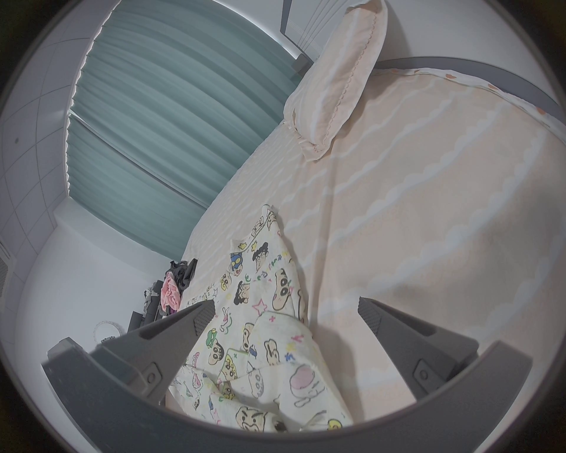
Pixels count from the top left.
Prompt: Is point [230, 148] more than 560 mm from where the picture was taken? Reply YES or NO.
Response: YES

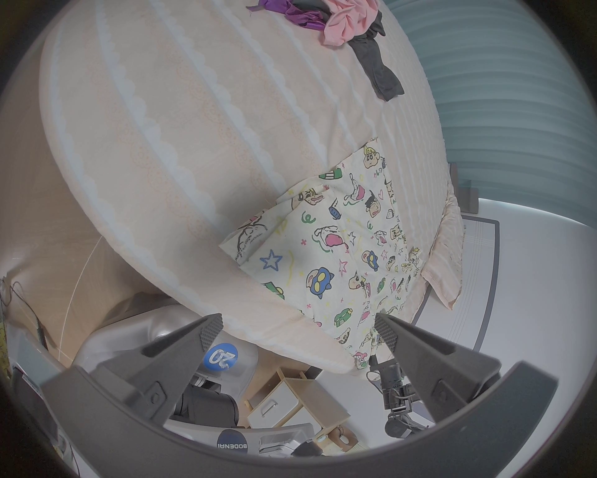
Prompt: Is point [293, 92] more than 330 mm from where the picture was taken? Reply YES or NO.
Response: NO

